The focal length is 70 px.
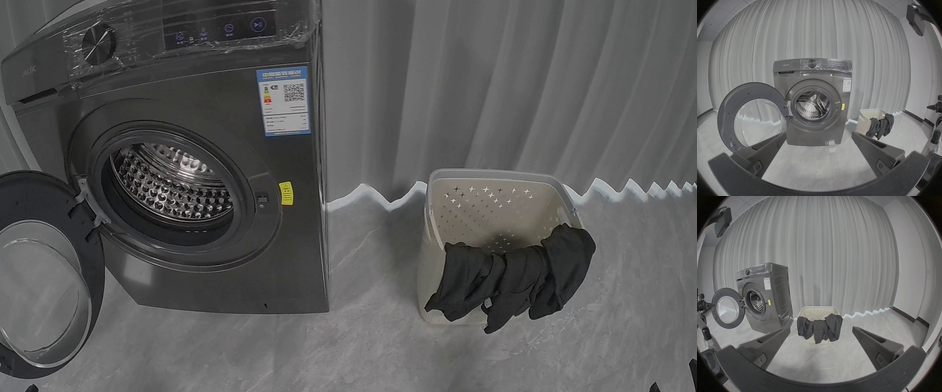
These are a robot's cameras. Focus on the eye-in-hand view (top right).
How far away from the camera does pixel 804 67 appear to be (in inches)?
17.43

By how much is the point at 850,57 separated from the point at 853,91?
497 mm

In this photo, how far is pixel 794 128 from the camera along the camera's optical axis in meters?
0.578

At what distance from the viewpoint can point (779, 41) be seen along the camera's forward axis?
0.695 meters

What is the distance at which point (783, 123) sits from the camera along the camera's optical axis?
378mm

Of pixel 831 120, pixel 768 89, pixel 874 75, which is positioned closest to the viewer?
pixel 768 89

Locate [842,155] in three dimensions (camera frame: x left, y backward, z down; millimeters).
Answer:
(-234, -562, 574)

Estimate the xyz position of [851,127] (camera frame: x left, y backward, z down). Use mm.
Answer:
(-505, -992, 459)

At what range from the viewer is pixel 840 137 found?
2.118ft

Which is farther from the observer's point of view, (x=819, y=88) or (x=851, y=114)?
(x=851, y=114)

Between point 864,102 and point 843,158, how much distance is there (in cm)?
87.3

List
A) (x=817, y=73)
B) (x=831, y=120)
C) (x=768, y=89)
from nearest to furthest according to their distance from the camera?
(x=768, y=89)
(x=817, y=73)
(x=831, y=120)

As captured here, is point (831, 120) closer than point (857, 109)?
Yes

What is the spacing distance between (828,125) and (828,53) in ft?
2.868

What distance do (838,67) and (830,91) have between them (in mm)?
176

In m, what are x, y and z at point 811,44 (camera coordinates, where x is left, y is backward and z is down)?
(0.110, -0.804, -0.734)

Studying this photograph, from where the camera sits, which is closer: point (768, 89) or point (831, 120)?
point (768, 89)

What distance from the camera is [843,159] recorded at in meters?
0.506

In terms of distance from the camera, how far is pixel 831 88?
50.8 centimetres

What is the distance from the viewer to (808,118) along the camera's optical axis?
25.62 inches

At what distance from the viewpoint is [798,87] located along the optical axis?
19.35 inches

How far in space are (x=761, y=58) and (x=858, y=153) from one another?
5.754 feet

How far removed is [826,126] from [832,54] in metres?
0.885
